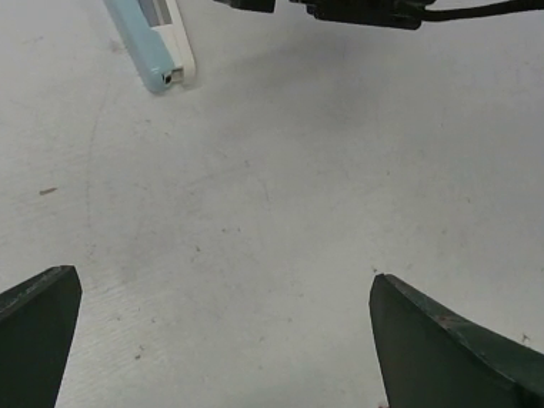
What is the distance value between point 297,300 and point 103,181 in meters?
0.164

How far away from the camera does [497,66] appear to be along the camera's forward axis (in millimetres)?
521

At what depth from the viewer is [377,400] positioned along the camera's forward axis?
0.397 metres

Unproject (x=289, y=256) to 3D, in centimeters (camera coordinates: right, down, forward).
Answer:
(1.2, 3.9, 41.6)

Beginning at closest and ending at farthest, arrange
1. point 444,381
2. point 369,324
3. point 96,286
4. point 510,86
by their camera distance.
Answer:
point 444,381 → point 96,286 → point 369,324 → point 510,86

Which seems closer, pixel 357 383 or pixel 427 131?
pixel 357 383

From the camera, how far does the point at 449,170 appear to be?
18.62 inches

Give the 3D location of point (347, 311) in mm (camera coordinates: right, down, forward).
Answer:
(55, 79, 413)

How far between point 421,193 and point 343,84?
11.0cm

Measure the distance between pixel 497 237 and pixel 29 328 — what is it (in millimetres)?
420

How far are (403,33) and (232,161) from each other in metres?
0.204

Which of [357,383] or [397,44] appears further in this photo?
[397,44]

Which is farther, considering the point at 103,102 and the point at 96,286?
the point at 103,102

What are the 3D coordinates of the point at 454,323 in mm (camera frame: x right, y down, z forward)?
(34, 23, 107)

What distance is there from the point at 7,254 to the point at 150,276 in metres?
0.097

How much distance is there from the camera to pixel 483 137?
1.614 ft

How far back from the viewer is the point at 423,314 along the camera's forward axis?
0.363 ft

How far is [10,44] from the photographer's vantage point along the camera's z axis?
41.6 centimetres

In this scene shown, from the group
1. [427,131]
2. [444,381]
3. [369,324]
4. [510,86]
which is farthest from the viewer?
[510,86]

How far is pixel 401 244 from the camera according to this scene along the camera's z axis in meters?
0.441

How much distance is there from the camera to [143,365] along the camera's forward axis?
0.367 meters

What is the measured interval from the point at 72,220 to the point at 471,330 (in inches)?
13.09

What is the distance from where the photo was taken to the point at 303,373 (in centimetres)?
39.1
